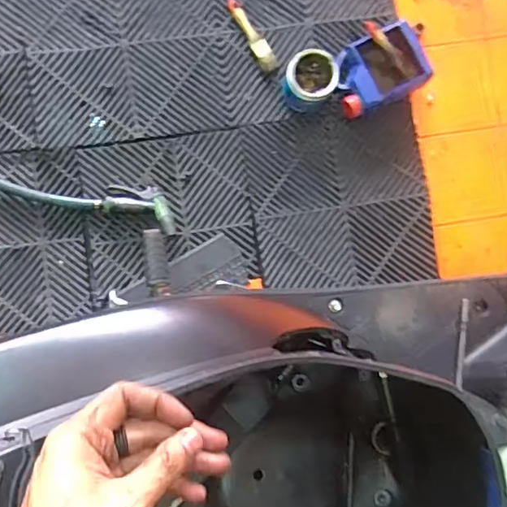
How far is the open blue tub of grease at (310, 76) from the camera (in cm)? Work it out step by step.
Edges: (311, 48), (311, 110)
Physical size ≈ 13.2 cm
Size in the image = 110 - 48 = 62 px
Focal length ≈ 520 px
Depth = focal length * physical size / size in the image = 520 * 13.2 / 62 = 110.7 cm
